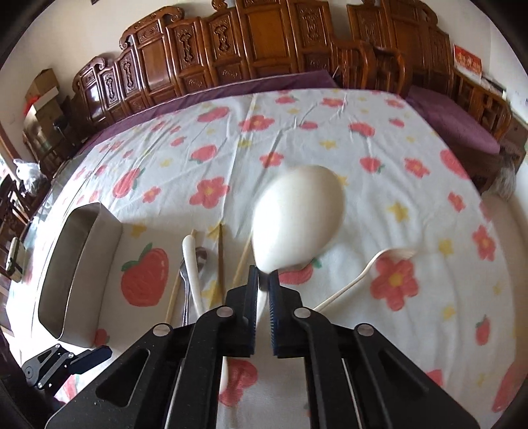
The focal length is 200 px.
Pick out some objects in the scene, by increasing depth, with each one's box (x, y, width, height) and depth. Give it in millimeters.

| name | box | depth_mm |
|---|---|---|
| wooden chopstick | [165, 229, 32, 96] | 176 |
| wooden chopstick | [231, 233, 21, 55] | 195 |
| silver metal spoon | [180, 247, 27, 79] | 208 |
| purple seat cushion | [79, 70, 259, 83] | 730 |

